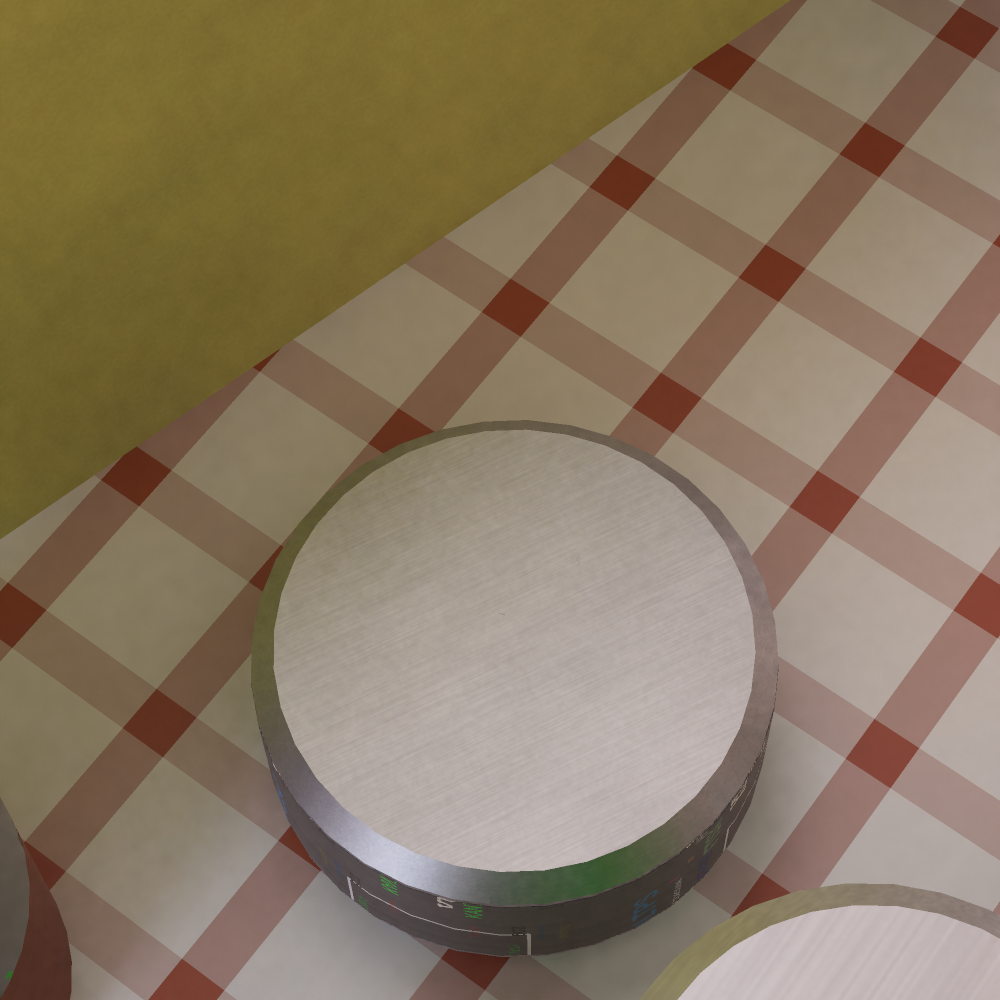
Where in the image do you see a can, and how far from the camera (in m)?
(515,686), 0.409 m

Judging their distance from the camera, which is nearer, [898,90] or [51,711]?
[51,711]

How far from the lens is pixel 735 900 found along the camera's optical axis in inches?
16.88

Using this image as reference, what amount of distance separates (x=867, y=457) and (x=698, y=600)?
66mm

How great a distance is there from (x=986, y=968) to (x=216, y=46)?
0.185 metres

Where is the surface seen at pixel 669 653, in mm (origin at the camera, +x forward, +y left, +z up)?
(411, -27, -24)

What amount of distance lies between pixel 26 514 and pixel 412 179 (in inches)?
3.60

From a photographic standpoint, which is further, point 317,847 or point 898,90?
point 898,90

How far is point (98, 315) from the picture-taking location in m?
0.428

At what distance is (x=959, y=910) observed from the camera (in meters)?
0.303

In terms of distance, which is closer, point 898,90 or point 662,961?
point 662,961

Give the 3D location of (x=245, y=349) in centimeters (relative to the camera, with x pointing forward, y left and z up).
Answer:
(46.9, 4.6, 2.7)

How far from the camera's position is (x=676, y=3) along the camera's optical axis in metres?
0.482

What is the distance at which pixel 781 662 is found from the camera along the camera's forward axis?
1.470 feet

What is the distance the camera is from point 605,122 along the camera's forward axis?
1.634ft

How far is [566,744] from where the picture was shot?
404 mm

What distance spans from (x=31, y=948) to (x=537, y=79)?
0.593ft

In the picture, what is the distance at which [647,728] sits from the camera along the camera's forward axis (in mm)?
405
